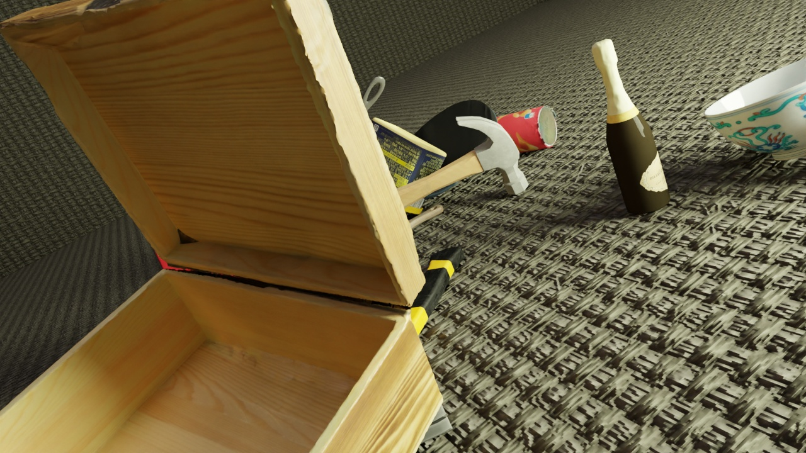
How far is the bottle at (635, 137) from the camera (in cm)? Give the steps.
Edges: (602, 39), (651, 211)
True size ≈ 18.5 cm
Size in the image = √((651 − 602)² + (211 − 39)²) = 179 px
Focal length ≈ 580 px
Depth = focal length × true size / size in the image = 580 × 18.5 / 179 = 59.9 cm
